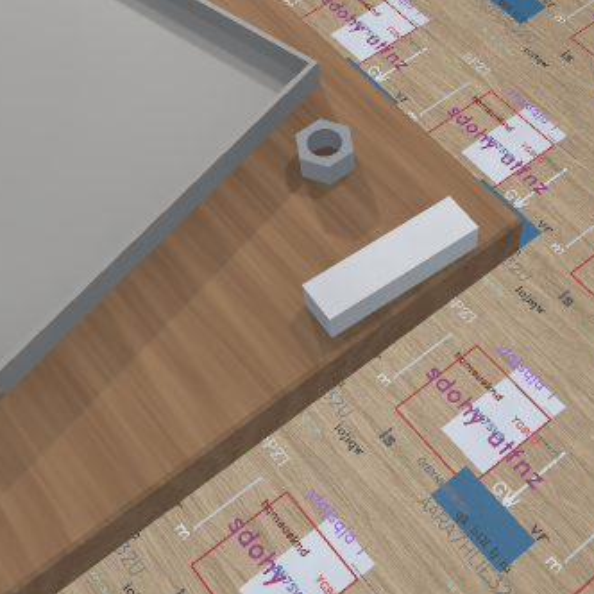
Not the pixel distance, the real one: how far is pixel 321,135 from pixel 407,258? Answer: 3 inches.
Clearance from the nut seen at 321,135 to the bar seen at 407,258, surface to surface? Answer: 2 inches.
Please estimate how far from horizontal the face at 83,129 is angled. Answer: 0 deg.
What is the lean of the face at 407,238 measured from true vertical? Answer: 90 deg.
